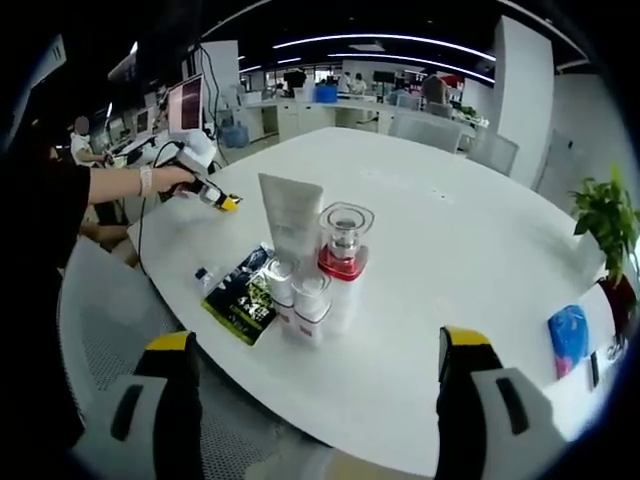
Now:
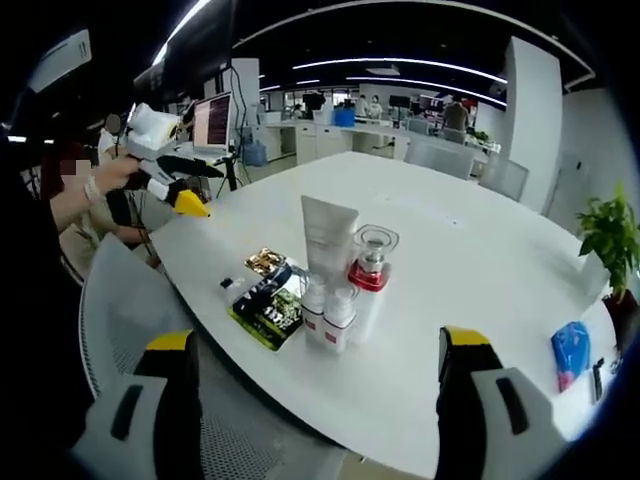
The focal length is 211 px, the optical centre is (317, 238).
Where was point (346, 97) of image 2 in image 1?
[328, 74]
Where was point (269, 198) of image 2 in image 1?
[245, 179]
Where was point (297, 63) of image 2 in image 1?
[277, 42]
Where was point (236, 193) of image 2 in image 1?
[213, 177]
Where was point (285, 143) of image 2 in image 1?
[267, 123]
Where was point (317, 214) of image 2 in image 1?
[278, 194]
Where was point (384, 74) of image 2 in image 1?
[368, 50]
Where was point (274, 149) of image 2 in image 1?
[256, 129]
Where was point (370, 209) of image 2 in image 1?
[349, 185]
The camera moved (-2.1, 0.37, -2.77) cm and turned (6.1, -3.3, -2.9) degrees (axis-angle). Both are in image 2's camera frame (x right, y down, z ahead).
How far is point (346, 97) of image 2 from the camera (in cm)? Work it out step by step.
Same point in image 1: (328, 74)
Lens distortion: too large to triangulate
Depth ≈ 484.1 cm
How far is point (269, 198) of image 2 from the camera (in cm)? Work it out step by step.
Same point in image 1: (245, 179)
Lens distortion: small
Corrected for the turn = (245, 179) rotated by (-6.1, 3.3, 2.9) degrees = (262, 200)
Shift in x = 262 − 269 = -7 px, too small to triangulate
Depth ≈ 64.7 cm
